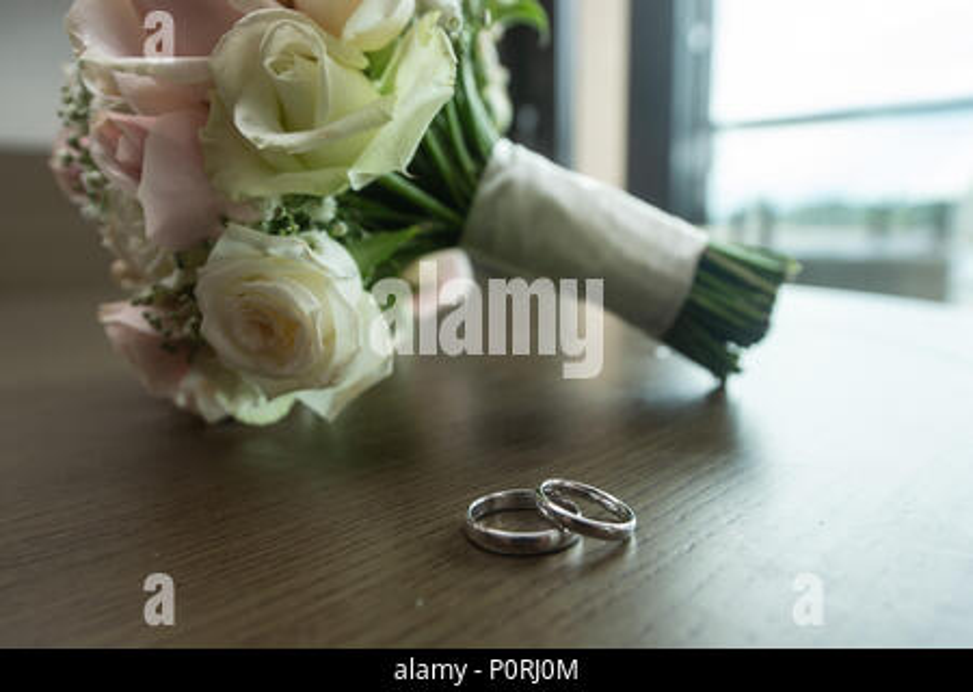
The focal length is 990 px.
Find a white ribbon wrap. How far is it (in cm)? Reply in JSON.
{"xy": [582, 236], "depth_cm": 34.6}
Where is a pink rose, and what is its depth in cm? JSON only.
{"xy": [161, 174], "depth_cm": 25.4}
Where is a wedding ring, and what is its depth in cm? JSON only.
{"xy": [513, 539], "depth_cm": 22.0}
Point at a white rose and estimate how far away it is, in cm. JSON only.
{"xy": [318, 107], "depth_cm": 24.2}
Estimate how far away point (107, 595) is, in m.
0.208
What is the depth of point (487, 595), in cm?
20.6
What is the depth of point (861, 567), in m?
0.215
